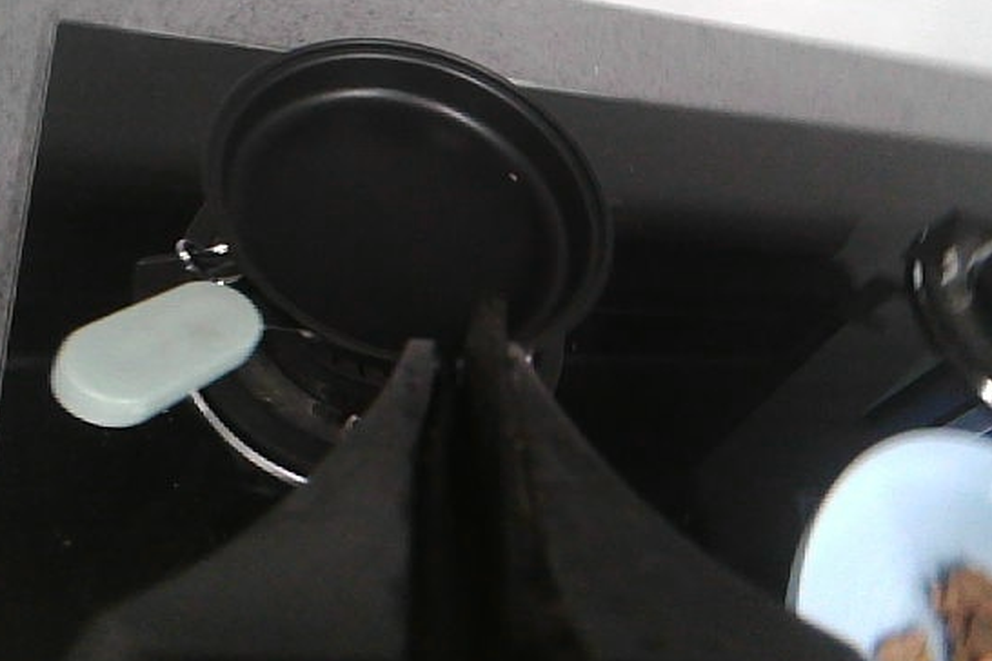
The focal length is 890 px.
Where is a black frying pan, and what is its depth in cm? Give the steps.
Pixel: (387, 187)
Edges: (208, 198), (602, 198)
Span in pixels = 602 - 208 = 394 px
Real span ≈ 16.2 cm
Depth = focal length · real span / span in pixels = 890 · 16.2 / 394 = 36.6 cm
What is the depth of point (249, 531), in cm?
7.1
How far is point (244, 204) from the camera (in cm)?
33.8
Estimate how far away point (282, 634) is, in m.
0.055
